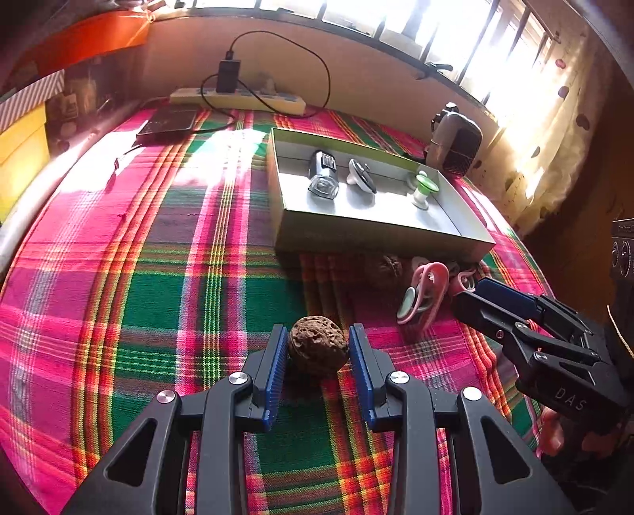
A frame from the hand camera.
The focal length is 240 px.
How far off is the spot at (501, 125) from whoever took this picture?
[A] 0.369 metres
[B] 0.555 metres
[C] 0.834 metres
[D] 0.245 metres
B
What is the distance between the spot at (208, 105) and the spot at (230, 343), measured point to point?
[A] 0.227 metres
[B] 1.333 metres
[C] 0.739 metres
[D] 0.410 metres
D
What's the depth to the spot at (123, 355)?
[A] 0.094 metres
[B] 0.164 metres
A
What is the depth value of the spot at (208, 105)?
[A] 0.646 metres
[B] 0.324 metres
B
